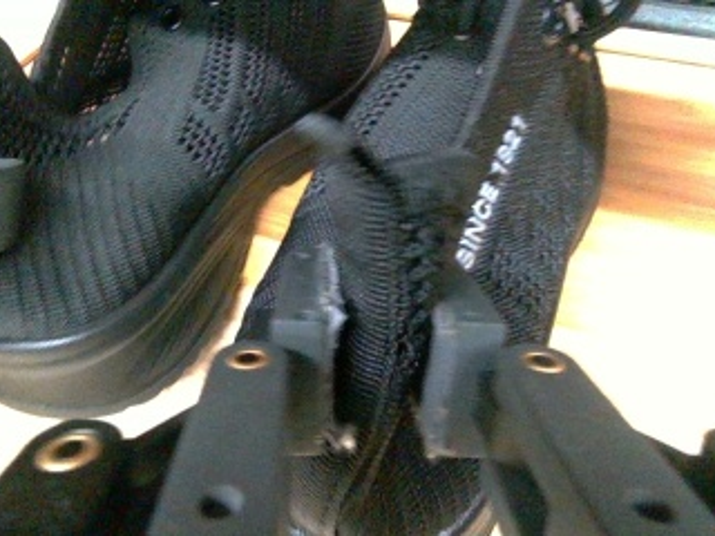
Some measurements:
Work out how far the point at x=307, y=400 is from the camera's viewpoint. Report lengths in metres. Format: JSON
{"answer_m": 0.080}
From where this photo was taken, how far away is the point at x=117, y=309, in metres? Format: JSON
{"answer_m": 0.139}
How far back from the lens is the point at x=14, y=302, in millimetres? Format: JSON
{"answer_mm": 127}
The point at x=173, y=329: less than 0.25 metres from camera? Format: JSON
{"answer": true}
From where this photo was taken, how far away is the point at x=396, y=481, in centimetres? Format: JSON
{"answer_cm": 9.1}
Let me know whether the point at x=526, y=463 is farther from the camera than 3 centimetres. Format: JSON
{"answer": true}
